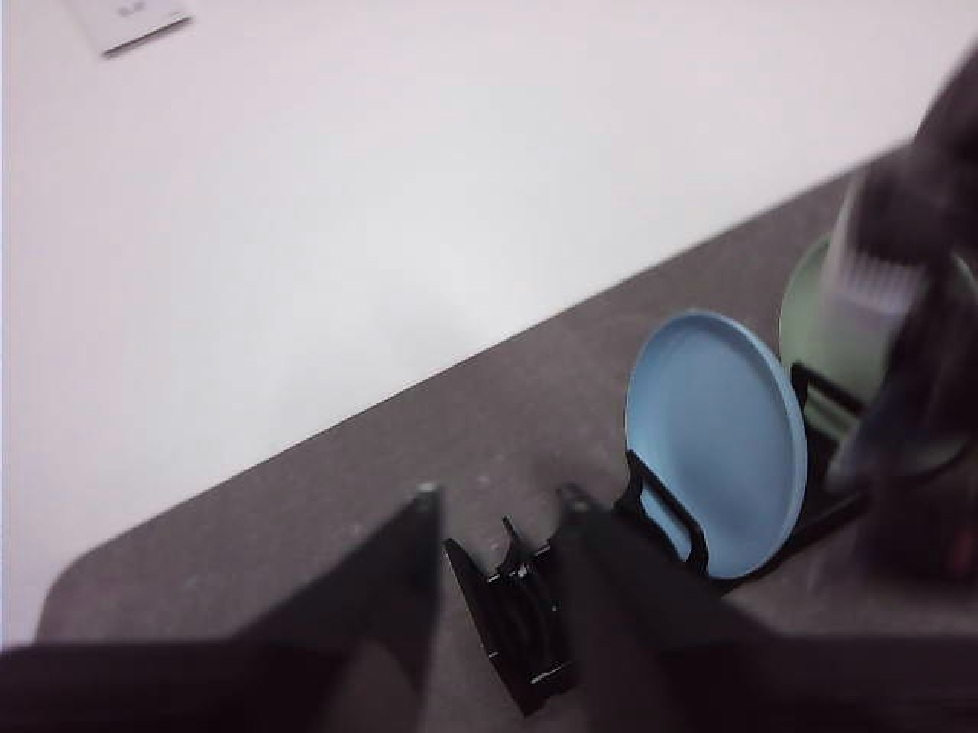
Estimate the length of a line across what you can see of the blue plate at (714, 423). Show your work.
True size ≈ 19.0 cm
Edges: (657, 330), (787, 537)
Apparent size = √((787 - 657)² + (537 - 330)²) = 244 px
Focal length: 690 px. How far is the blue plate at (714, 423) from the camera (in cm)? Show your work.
Depth = focal length × true size / apparent size = 690 × 19.0 / 244 = 53.7 cm
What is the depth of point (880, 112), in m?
0.949
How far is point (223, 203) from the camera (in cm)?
71.5
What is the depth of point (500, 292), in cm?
88.6
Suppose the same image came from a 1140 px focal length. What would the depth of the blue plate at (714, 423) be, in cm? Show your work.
Depth = focal length × true size / apparent size = 1140 × 19.0 / 244 = 88.8 cm
